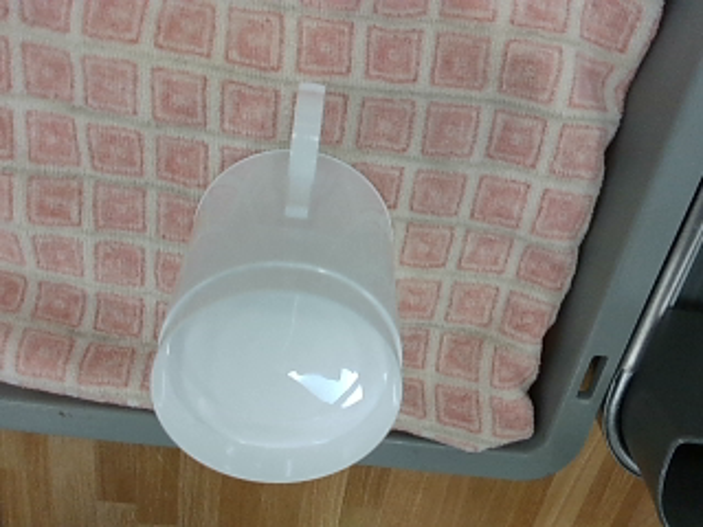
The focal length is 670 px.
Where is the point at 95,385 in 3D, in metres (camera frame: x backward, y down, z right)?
(-0.246, 0.045, -0.097)

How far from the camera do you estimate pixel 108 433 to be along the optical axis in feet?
0.843

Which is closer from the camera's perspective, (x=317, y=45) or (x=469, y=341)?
(x=317, y=45)

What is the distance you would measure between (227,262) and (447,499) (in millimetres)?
340

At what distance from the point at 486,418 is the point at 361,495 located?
0.219 m

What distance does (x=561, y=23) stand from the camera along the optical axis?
8.31 inches

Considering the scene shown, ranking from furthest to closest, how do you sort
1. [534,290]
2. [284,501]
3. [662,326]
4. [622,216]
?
[284,501] > [662,326] > [534,290] > [622,216]

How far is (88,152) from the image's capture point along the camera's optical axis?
23.0cm

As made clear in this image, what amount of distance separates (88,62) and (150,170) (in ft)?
0.127

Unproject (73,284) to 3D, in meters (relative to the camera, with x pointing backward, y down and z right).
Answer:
(-0.255, 0.008, -0.109)

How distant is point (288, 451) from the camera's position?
188 millimetres

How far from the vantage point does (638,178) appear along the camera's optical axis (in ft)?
0.714

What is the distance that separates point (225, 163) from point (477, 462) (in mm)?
152

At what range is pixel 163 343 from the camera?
0.169m

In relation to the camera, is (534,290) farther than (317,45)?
Yes

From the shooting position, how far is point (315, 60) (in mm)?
213

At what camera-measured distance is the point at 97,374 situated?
247 mm

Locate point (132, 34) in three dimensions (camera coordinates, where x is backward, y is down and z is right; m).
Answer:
(-0.211, -0.071, -0.072)

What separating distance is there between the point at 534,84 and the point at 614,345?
3.83 inches

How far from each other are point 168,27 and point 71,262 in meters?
0.095

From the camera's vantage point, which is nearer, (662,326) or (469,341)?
(469,341)

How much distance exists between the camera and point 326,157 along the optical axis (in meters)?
0.226

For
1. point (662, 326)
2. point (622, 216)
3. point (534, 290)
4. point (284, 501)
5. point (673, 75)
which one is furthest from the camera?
point (284, 501)
